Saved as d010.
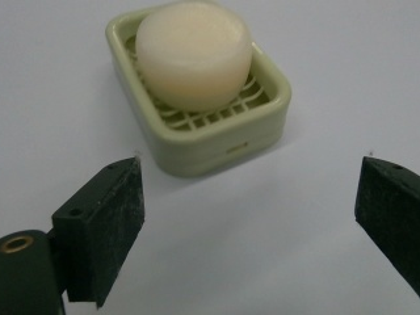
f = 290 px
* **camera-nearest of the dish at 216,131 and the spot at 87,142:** The dish at 216,131.
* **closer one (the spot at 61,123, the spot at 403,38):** The spot at 61,123.
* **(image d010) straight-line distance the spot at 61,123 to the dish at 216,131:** 10.8 cm.
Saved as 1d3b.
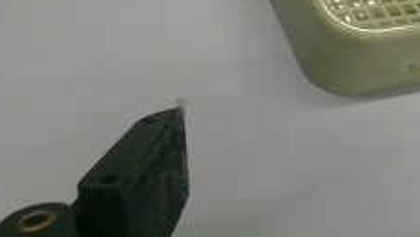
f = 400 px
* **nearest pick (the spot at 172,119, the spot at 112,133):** The spot at 172,119.
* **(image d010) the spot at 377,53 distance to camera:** 23.1 cm.
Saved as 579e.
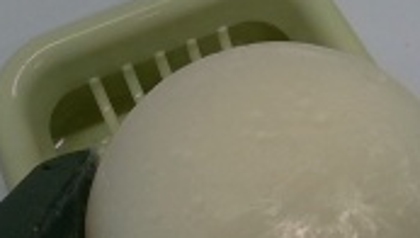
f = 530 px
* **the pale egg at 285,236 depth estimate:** 7.0 cm.
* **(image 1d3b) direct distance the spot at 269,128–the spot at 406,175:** 5.6 cm.
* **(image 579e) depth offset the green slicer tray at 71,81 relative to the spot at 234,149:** 5.2 cm.
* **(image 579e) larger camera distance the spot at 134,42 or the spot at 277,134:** The spot at 134,42.
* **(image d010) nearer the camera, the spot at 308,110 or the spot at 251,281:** The spot at 251,281.
